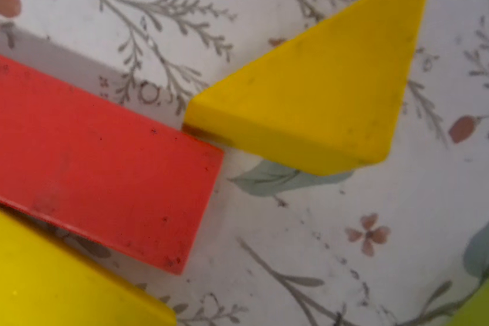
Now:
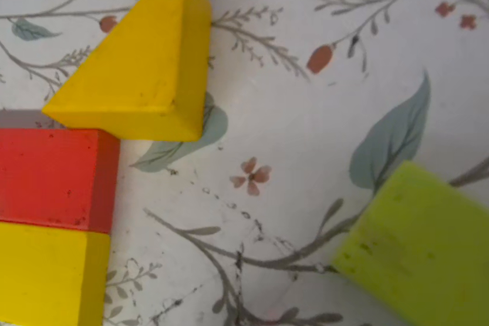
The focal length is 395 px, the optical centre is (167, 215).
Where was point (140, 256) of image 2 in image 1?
[222, 293]
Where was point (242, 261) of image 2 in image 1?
[340, 324]
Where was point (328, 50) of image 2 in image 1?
[472, 122]
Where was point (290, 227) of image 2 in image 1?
[397, 298]
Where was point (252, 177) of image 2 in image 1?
[370, 234]
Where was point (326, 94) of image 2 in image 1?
[460, 168]
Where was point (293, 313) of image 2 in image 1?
out of view
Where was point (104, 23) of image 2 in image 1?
out of view
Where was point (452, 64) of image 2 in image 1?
out of view
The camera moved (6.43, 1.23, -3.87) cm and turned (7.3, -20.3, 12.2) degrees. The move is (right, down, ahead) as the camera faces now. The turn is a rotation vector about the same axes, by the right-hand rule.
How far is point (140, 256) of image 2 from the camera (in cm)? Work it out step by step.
Match in image 1: (222, 293)
Lens distortion: small, but non-square pixels can throw off triangulation
Depth by eye: about 13.0 cm
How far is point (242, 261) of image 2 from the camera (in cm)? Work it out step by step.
Match in image 1: (340, 324)
Lens distortion: small, but non-square pixels can throw off triangulation
Depth by eye: about 11.9 cm
